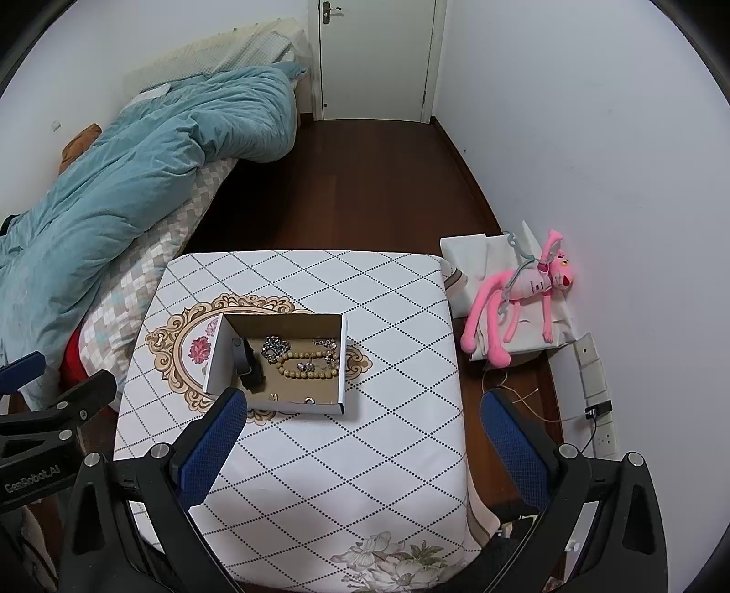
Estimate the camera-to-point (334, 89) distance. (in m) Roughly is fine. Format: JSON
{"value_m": 1.65}
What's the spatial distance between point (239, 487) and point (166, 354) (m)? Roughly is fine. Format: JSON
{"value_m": 0.26}
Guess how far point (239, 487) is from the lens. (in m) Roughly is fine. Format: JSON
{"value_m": 0.31}
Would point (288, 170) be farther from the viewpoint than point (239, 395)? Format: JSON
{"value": true}
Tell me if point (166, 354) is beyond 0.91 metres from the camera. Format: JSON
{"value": false}
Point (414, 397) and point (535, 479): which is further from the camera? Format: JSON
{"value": "point (414, 397)"}
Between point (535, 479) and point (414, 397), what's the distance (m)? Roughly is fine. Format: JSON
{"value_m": 0.33}
